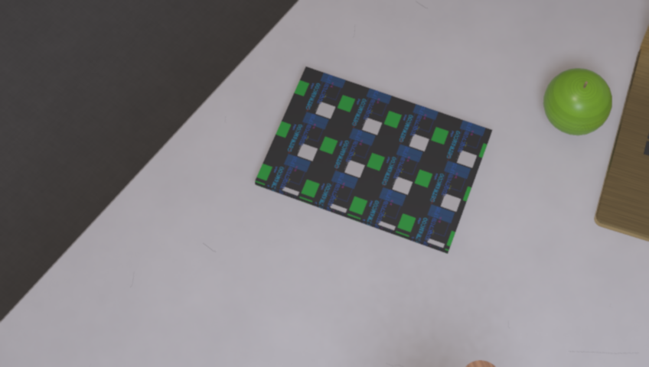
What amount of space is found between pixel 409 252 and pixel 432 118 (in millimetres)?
151

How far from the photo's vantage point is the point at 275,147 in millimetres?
1195

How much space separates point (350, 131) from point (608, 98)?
270 millimetres

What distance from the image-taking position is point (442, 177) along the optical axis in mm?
1182

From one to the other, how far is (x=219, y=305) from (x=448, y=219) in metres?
0.249

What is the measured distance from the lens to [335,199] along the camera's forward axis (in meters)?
1.172

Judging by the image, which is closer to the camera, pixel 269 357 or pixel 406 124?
pixel 269 357

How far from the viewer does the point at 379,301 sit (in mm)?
1140

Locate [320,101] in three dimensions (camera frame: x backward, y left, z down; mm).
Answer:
(-1217, 5, -88)

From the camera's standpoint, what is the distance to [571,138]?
1.212 metres

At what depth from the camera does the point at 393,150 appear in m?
1.195

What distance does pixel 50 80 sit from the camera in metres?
1.944

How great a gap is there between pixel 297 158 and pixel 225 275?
0.146m

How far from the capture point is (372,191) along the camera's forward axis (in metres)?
1.176

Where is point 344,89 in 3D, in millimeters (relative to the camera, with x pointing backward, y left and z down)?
(-1223, -21, -102)

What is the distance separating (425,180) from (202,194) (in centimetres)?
23.3

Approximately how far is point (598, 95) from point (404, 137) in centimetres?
20.5

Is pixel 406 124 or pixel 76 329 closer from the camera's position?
pixel 76 329

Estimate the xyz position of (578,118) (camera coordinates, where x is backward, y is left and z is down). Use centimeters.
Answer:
(-116.3, -26.2, -6.6)

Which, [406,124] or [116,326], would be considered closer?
[116,326]

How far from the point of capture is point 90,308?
44.74 inches
